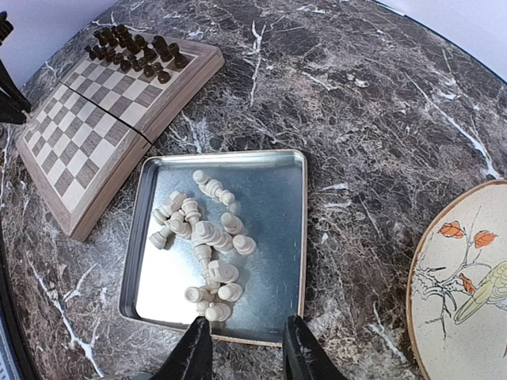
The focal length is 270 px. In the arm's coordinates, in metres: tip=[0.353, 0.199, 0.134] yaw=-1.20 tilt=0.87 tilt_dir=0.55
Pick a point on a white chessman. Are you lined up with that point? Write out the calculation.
White chessman: at (230, 292)
Where the gripper would land, going straight down: (279, 313)
Error right in the picture ≈ -0.036 m
Error up in the picture ≈ 0.017 m
Picture right, in the arm's axes = (cos(yaw), sin(yaw)) = (cos(-1.20), sin(-1.20)) = (0.362, -0.932)
Picture up, in the arm's axes = (-sin(yaw), cos(yaw)) = (0.932, 0.362)
Move = error right × picture right + error up × picture up = -0.036 × (0.362, -0.932) + 0.017 × (0.932, 0.362) = (0.003, 0.040) m
Target = tip + move = (0.353, 0.199) + (0.003, 0.040) = (0.356, 0.239) m
Length of the move = √(0.003² + 0.040²) = 0.040 m
Lined up (within 0.02 m)? 0.040 ≥ 0.02, so no
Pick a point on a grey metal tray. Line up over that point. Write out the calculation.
Grey metal tray: at (266, 180)
Where the gripper would land, going straight down: (279, 313)
Error right in the picture ≈ -0.009 m
Error up in the picture ≈ 0.118 m
Picture right, in the arm's axes = (cos(yaw), sin(yaw)) = (cos(-1.20), sin(-1.20)) = (0.362, -0.932)
Picture up, in the arm's axes = (-sin(yaw), cos(yaw)) = (0.932, 0.362)
Move = error right × picture right + error up × picture up = -0.009 × (0.362, -0.932) + 0.118 × (0.932, 0.362) = (0.107, 0.051) m
Target = tip + move = (0.353, 0.199) + (0.107, 0.051) = (0.460, 0.250) m
Length of the move = √(0.107² + 0.051²) = 0.119 m
Lined up already (within 0.02 m)? 0.119 ≥ 0.02, so no
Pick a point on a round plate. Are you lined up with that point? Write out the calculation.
Round plate: at (456, 289)
Where the gripper would land, going straight down: (279, 313)
Error right in the picture ≈ 0.150 m
Error up in the picture ≈ 0.002 m
Picture right, in the arm's axes = (cos(yaw), sin(yaw)) = (cos(-1.20), sin(-1.20)) = (0.362, -0.932)
Picture up, in the arm's axes = (-sin(yaw), cos(yaw)) = (0.932, 0.362)
Move = error right × picture right + error up × picture up = 0.150 × (0.362, -0.932) + 0.002 × (0.932, 0.362) = (0.056, -0.139) m
Target = tip + move = (0.353, 0.199) + (0.056, -0.139) = (0.409, 0.060) m
Length of the move = √(0.056² + (-0.139)²) = 0.150 m
Lined up (within 0.02 m)? 0.150 ≥ 0.02, so no
